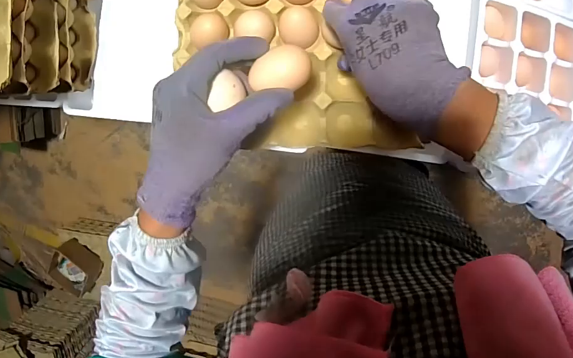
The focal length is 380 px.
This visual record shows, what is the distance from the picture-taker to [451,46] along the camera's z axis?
430mm

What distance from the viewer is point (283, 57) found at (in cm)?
28.5

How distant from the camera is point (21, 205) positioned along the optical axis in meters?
1.524

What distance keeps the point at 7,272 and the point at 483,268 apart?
1.912 m

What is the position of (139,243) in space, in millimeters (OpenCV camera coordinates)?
(-115, 51, 282)

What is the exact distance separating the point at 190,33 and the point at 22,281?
5.521 ft

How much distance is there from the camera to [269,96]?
28.3cm

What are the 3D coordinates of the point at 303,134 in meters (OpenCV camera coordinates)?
(0.018, -0.047, 0.405)

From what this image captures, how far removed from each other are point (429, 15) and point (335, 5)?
81 millimetres

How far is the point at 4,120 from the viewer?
108.0 centimetres

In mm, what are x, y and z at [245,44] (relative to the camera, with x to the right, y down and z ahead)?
(-31, -99, 269)

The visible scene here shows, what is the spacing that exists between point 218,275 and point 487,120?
142.3 centimetres

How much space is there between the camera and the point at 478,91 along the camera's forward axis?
0.822 feet

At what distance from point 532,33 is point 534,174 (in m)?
0.340

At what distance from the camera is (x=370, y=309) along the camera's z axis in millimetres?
238

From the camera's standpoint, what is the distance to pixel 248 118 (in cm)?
27.7

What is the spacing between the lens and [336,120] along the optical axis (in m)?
0.417
